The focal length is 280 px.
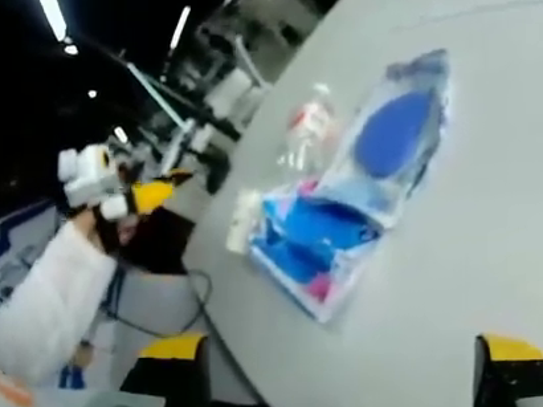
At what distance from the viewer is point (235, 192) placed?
59.9 centimetres

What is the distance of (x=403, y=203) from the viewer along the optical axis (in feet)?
0.72

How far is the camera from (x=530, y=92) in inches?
6.06

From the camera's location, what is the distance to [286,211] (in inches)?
11.97

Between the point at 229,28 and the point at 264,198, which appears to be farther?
the point at 229,28

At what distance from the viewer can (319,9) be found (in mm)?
2897

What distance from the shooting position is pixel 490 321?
0.410ft

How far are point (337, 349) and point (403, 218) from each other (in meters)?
0.13

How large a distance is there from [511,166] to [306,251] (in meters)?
0.19

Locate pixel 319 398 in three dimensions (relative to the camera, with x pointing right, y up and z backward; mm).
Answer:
(34, -173, -205)

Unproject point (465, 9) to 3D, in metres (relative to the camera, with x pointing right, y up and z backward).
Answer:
(0.262, 0.297, -0.267)

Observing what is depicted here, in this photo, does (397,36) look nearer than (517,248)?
No

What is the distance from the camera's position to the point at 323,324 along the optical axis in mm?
244

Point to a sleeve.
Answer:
[49, 300]

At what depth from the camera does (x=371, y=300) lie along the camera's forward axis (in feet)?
0.70

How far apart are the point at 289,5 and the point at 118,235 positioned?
4255 millimetres

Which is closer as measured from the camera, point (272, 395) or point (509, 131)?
point (509, 131)

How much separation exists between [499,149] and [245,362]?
14.20 inches
